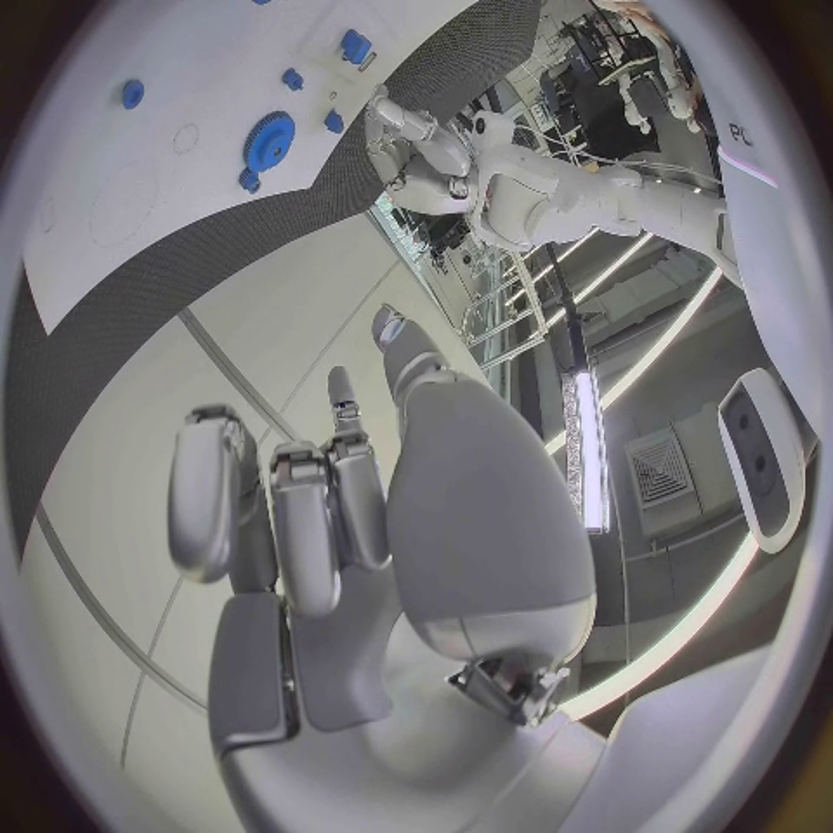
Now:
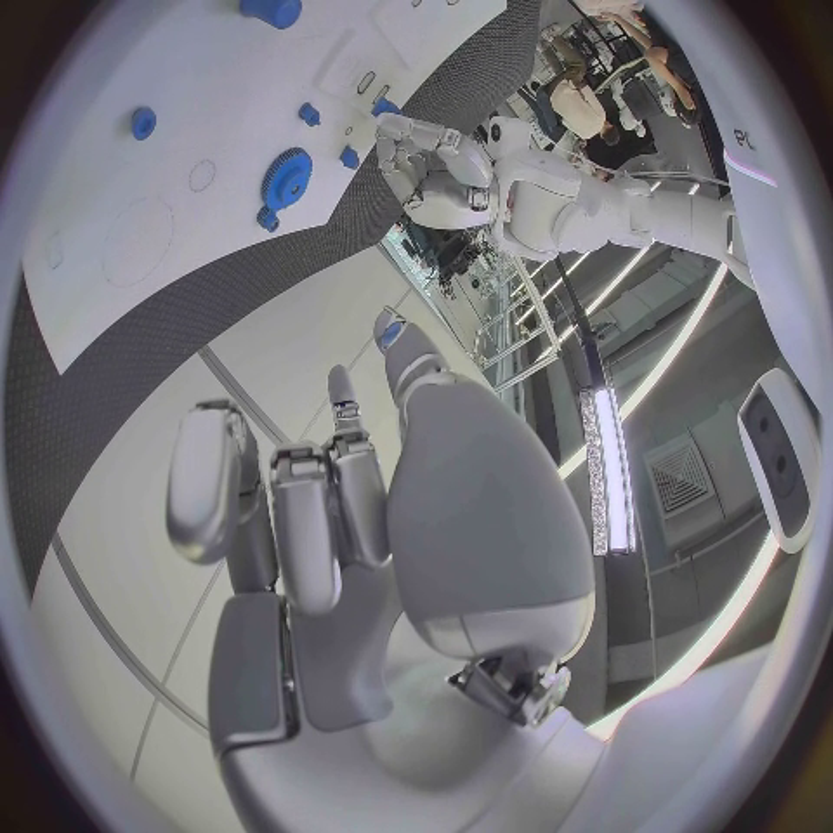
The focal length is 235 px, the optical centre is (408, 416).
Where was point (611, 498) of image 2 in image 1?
[588, 482]
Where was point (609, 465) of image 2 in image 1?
[588, 448]
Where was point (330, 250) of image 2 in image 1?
[315, 215]
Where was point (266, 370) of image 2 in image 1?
[249, 336]
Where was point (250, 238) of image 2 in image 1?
[232, 200]
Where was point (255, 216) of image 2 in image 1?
[237, 177]
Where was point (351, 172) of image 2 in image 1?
[336, 136]
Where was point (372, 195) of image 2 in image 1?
[357, 161]
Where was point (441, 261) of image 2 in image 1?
[433, 234]
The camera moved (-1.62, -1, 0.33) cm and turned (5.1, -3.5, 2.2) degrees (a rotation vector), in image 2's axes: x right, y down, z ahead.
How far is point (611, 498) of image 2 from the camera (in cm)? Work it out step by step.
Same point in image 1: (588, 482)
Lens distortion: too large to triangulate
Depth ≈ 43.2 cm
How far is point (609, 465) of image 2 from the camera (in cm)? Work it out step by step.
Same point in image 1: (588, 448)
Lens distortion: too large to triangulate
Depth ≈ 45.9 cm
